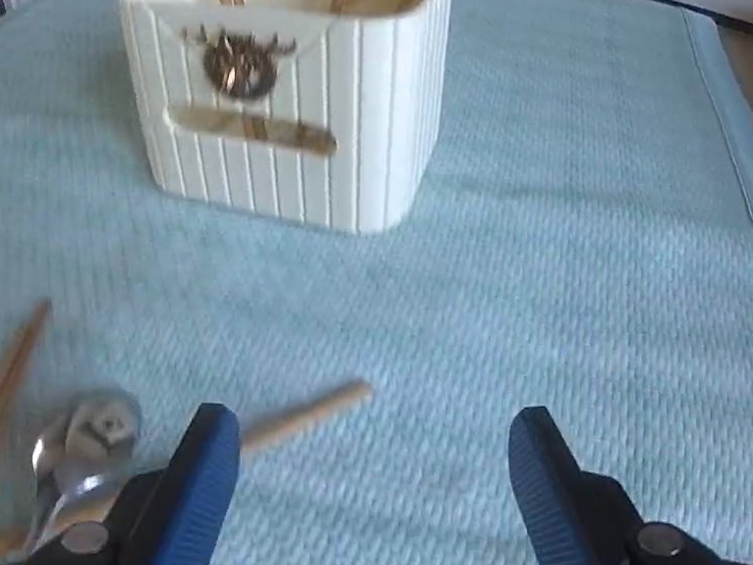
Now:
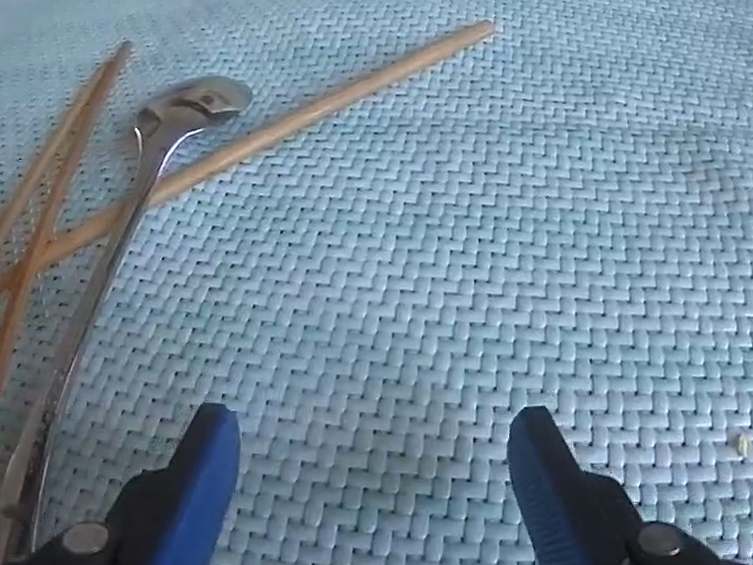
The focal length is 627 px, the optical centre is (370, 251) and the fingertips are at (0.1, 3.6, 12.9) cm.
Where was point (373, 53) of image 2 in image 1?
[257, 399]
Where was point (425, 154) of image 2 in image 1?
[273, 537]
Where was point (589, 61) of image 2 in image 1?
[459, 438]
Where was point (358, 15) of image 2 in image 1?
[254, 341]
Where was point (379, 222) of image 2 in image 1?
out of view
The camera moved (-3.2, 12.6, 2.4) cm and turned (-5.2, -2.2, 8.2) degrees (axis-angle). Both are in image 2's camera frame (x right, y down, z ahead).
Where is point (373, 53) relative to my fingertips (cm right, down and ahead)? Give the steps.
Same point in image 1: (257, 399)
Lens distortion: small
Corrected for the turn = (257, 399) rotated by (5.2, 2.2, -8.2) degrees = (301, 352)
Disparity in y = 352 - 53 = 299 px
Pixels from centre = 352 - 251 = 101 px
Depth = (focal length * move down - pixels from centre * move ahead) / disparity = (627 * 12.6 - 101 * 2.4) / 299 = (7900.2 - 242.4) / 299 = 7657.8 / 299 = 25.6 cm
Right of the camera ~ 0.1 cm
Down from the camera ~ -8.4 cm
From the fingertips = (right, down, depth) - fingertips = (0.1, -8.4, 25.6) - (0.1, 3.6, 12.9) = (0.0, -12.0, 12.7) cm
Would the fingertips close on that exact spot? no
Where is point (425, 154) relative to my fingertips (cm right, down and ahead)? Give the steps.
Same point in image 1: (273, 537)
Lens distortion: too large to triangulate
Estimated depth ~ 20.7 cm
Right of the camera = (x - centre x) * depth / focal length = (425 - 370) * 20.7 / 627 = 1.8 cm
Down from the camera = (y - centre y) * depth / focal length = (154 - 251) * 20.7 / 627 = -3.2 cm
From the fingertips = (right, down, depth) - fingertips = (1.8, -3.2, 20.7) - (0.1, 3.6, 12.9) = (1.7, -6.8, 7.8) cm
Would the fingertips close on that exact spot? no
